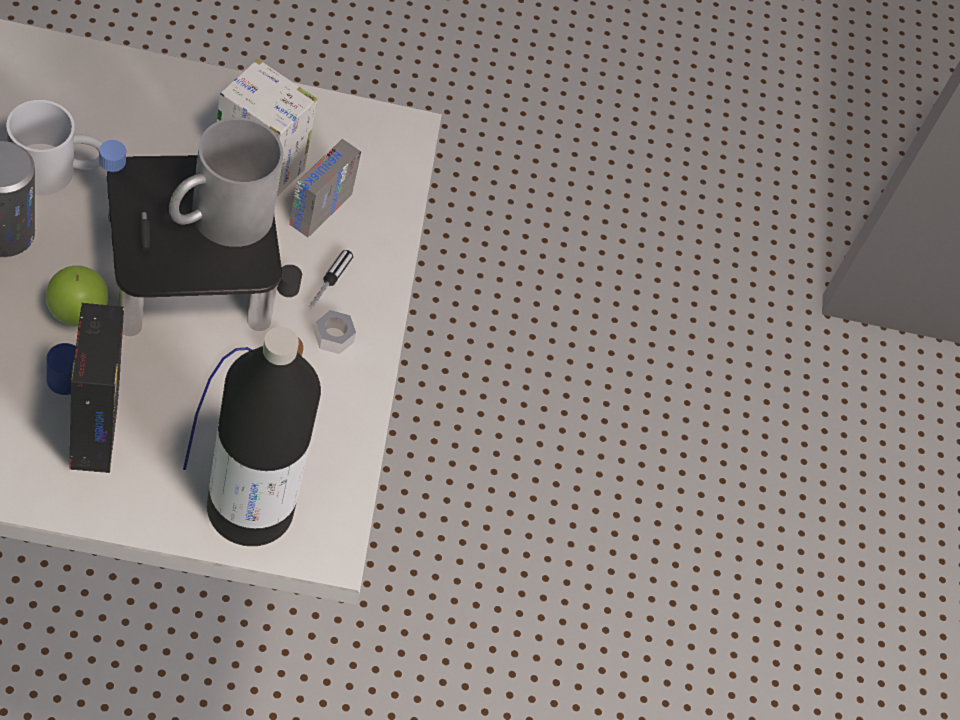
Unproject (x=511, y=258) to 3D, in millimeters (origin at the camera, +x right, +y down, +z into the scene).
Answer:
(54, -175, 3402)

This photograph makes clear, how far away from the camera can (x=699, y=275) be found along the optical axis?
11.347 feet

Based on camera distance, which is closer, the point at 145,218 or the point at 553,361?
the point at 145,218

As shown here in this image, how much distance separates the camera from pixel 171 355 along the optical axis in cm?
206.1

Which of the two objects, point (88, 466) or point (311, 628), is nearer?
point (88, 466)

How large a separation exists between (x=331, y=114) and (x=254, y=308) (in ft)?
1.039

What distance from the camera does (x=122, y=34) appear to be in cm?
350.9

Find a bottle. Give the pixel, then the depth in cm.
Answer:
(262, 441), 178.5 cm

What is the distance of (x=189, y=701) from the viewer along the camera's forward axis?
112.78 inches

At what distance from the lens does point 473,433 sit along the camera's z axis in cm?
319.8

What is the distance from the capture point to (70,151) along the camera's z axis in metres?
2.109

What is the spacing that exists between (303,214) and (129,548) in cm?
43.1

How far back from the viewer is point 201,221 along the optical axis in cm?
203.1

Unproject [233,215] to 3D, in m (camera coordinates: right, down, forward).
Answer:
(-0.250, -0.147, 1.998)

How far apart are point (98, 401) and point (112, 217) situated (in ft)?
0.848

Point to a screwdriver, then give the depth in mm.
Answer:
(334, 273), 2136 mm

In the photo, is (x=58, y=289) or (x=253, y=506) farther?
(x=58, y=289)

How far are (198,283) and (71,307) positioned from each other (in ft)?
0.436

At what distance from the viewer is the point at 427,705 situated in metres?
2.930
